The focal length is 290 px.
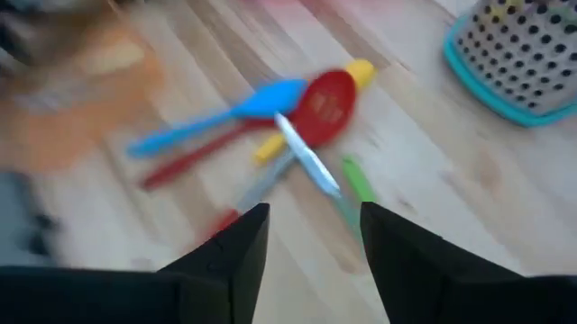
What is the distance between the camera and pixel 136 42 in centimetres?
48.2

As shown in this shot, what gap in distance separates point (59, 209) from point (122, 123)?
0.158m

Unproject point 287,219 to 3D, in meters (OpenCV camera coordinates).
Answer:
(-0.002, 0.070, 0.366)

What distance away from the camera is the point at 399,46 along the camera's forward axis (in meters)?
0.386

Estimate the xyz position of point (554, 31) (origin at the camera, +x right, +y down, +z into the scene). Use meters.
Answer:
(0.212, -0.105, 0.231)

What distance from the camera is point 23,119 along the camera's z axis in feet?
1.566

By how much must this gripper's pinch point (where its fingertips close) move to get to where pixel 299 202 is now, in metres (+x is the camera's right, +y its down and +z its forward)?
(0.004, 0.032, 0.258)

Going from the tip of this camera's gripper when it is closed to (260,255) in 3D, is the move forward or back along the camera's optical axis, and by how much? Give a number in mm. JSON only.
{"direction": "back", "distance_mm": 21}

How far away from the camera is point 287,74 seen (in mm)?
412

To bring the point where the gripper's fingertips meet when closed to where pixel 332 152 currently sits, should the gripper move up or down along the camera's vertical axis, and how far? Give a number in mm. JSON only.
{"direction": "up", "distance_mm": 32}

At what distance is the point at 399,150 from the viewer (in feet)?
1.165

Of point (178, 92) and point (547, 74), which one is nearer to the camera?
point (547, 74)

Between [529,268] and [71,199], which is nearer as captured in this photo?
[529,268]

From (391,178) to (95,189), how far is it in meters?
0.422

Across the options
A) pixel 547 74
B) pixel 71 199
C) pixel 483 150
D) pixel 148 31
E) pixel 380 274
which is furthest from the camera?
pixel 148 31

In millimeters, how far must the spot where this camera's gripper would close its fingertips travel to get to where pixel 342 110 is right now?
260

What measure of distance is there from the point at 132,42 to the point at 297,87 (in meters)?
0.307

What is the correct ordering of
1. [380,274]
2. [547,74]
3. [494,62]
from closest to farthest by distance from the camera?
[380,274]
[547,74]
[494,62]

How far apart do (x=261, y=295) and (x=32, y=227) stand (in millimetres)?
368

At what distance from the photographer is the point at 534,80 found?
0.272 metres

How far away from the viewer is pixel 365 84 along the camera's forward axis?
1.255 ft

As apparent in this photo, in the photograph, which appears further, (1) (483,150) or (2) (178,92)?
(2) (178,92)

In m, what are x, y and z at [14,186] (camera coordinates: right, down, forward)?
(-0.435, 0.038, 0.461)

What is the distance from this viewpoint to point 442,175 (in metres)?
0.339

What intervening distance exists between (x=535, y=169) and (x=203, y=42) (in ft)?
1.547

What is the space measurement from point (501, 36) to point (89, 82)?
57.2 cm

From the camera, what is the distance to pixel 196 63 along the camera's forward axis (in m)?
0.449
